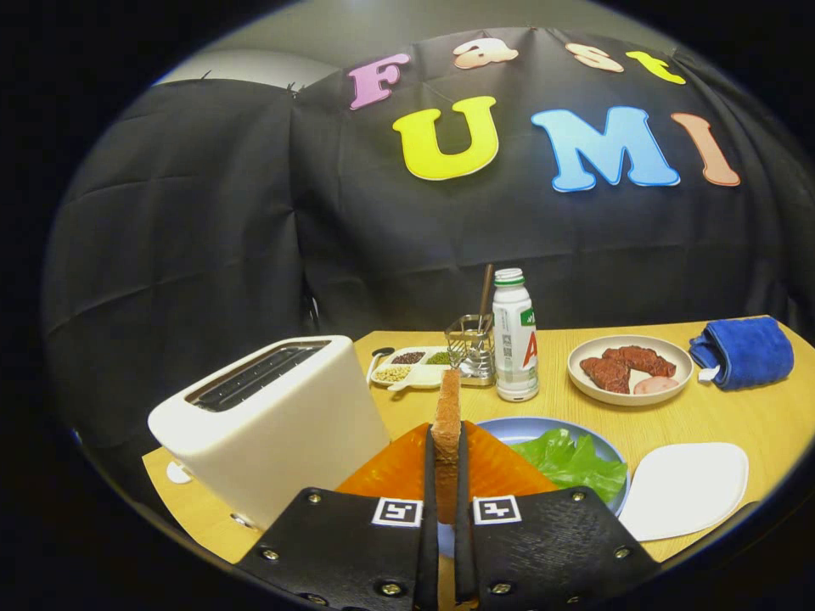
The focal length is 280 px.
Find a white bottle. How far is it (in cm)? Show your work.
Location: (514, 335)
Edge pixels: (494, 335), (535, 333)
Apparent span = sqrt((535 - 494)^2 + (335 - 333)^2) = 41 px
True span: about 5.6 cm
Depth = focal length * true span / apparent span = 280 * 5.6 / 41 = 38.2 cm
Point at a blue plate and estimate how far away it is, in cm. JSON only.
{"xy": [538, 424], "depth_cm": 28.0}
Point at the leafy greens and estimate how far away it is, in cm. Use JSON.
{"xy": [572, 462], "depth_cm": 21.0}
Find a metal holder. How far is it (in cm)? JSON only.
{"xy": [470, 348], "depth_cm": 44.6}
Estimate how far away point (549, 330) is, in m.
0.667
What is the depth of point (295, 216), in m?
0.874
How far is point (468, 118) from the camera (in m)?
0.599
